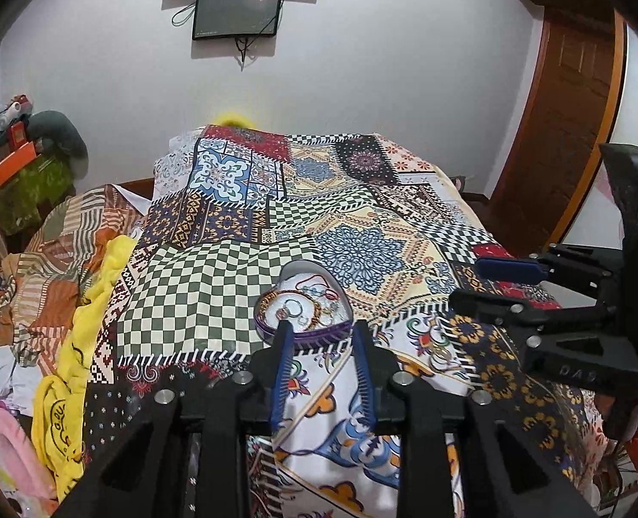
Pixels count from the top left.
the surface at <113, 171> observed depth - 1.11 metres.
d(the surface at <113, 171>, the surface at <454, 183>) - 2.10 metres.
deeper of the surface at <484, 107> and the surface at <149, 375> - The surface at <484, 107>.
